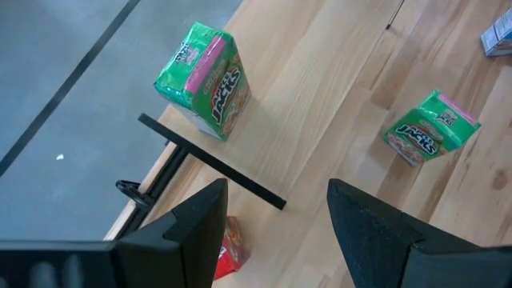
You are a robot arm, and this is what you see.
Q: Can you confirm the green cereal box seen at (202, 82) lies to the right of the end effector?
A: no
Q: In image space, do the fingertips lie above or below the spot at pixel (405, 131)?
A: below
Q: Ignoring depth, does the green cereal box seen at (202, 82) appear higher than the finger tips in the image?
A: yes
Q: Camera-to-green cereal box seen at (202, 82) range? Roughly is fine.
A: 9 inches
